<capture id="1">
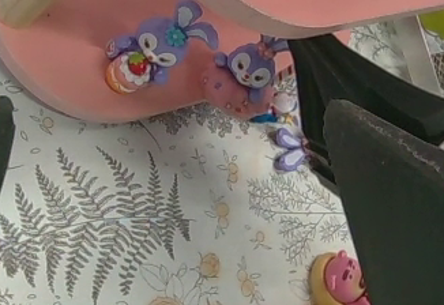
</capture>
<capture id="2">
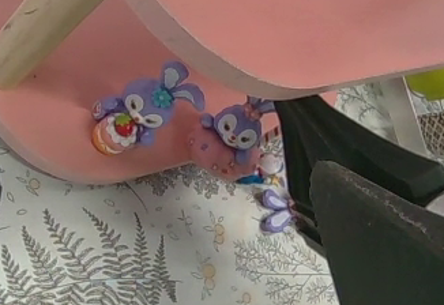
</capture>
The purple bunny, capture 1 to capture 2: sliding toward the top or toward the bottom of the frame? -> toward the bottom
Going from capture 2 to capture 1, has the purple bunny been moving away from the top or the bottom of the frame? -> the bottom
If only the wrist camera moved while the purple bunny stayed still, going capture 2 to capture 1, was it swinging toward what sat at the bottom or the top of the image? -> the bottom
